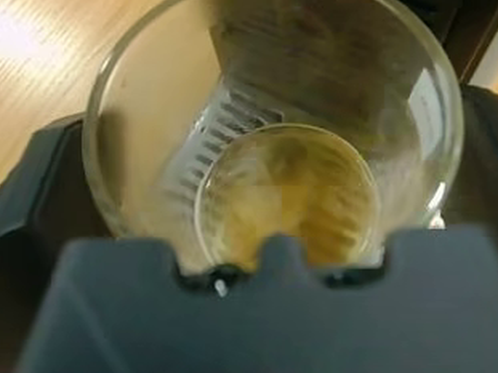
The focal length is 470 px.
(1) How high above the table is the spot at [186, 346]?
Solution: Its height is 5.3 inches.
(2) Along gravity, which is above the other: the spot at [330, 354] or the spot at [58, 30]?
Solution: It's the spot at [330, 354].
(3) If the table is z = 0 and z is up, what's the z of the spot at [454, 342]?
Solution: Its height is 5.3 inches.
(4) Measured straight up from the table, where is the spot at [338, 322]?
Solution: Its height is 5.3 inches.
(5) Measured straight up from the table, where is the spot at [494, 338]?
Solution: Its height is 5.3 inches.
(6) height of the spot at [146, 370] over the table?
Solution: Its height is 5.4 inches.
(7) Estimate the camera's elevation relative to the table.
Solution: The camera is at 7.4 inches.
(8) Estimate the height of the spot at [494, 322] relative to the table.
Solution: Its height is 5.3 inches.
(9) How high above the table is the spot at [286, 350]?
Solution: Its height is 5.3 inches.
